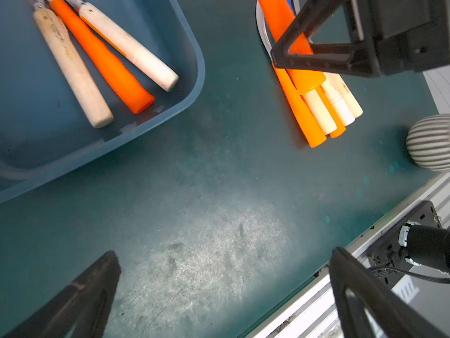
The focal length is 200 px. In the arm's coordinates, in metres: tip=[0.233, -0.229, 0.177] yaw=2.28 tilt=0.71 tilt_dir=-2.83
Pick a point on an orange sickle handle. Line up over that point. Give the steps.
Orange sickle handle: at (136, 98)
Where the gripper would land: (174, 220)
Error right in the picture ≈ -0.054 m
Error up in the picture ≈ 0.137 m
Picture right, in the arm's axes = (cos(yaw), sin(yaw)) = (cos(2.28), sin(2.28)) = (-0.651, 0.759)
Picture up, in the arm's axes = (-sin(yaw), cos(yaw)) = (-0.759, -0.651)
Move = error right · picture right + error up · picture up = -0.054 · (-0.651, 0.759) + 0.137 · (-0.759, -0.651) = (-0.069, -0.130) m
New position = tip + move = (0.233, -0.229) + (-0.069, -0.130) = (0.164, -0.359) m
Distance to move = √((-0.069)² + (-0.130)²) = 0.147 m
Lined up to begin with (within 0.02 m)? 0.147 ≥ 0.02, so no
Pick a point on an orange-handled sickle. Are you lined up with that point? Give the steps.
Orange-handled sickle: at (314, 135)
Where the gripper would land: (174, 220)
Error right in the picture ≈ 0.210 m
Error up in the picture ≈ 0.115 m
Picture right, in the arm's axes = (cos(yaw), sin(yaw)) = (cos(2.28), sin(2.28)) = (-0.651, 0.759)
Picture up, in the arm's axes = (-sin(yaw), cos(yaw)) = (-0.759, -0.651)
Move = error right · picture right + error up · picture up = 0.210 · (-0.651, 0.759) + 0.115 · (-0.759, -0.651) = (-0.224, 0.085) m
New position = tip + move = (0.233, -0.229) + (-0.224, 0.085) = (0.009, -0.144) m
Distance to move = √((-0.224)² + 0.085²) = 0.240 m
Lined up (within 0.02 m)? 0.240 ≥ 0.02, so no
